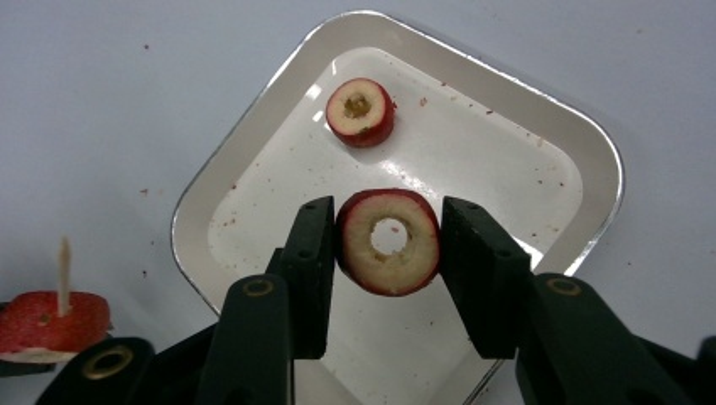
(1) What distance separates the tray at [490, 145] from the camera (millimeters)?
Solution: About 155 millimeters.
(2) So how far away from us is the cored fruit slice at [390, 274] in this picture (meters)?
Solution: About 0.081 meters.
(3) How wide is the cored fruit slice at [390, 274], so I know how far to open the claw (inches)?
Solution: About 0.9 inches.
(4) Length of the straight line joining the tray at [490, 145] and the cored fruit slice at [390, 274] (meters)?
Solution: About 0.097 meters.
